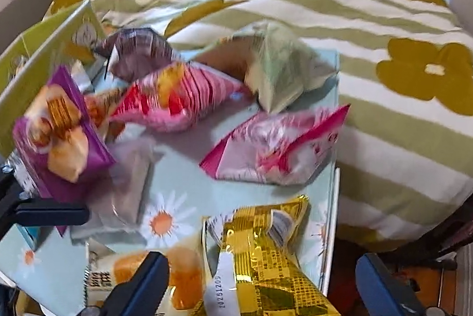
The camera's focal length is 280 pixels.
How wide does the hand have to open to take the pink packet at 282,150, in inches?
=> Approx. 2.2 in.
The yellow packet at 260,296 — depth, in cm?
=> Approx. 13.5 cm.
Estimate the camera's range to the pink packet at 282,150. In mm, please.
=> Approx. 201 mm.
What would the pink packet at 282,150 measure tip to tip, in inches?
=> Approx. 4.4 in.
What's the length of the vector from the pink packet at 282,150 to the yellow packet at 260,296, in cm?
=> Approx. 10.7 cm.
